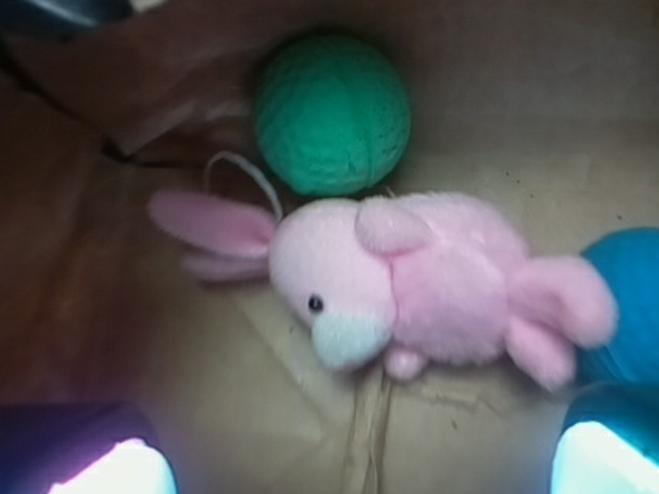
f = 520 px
Prompt: What's nearer the camera in this picture, pixel 2,241 or pixel 594,126?
Options: pixel 594,126 | pixel 2,241
Response: pixel 2,241

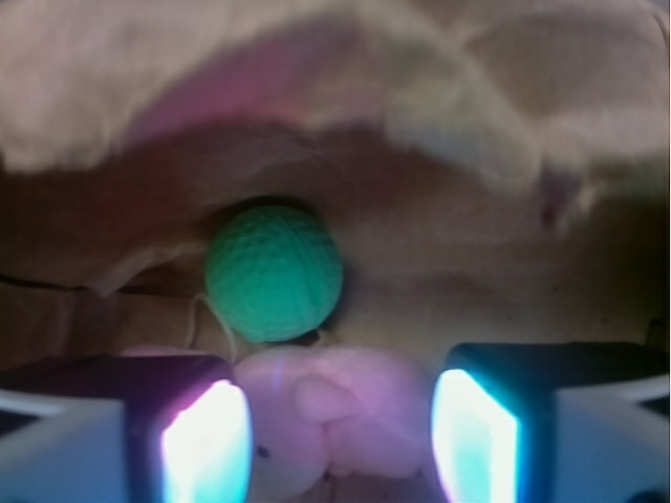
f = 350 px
Prompt: What's nearer the camera in this picture, pixel 399,240 or pixel 407,421?
Options: pixel 399,240 | pixel 407,421
Response: pixel 407,421

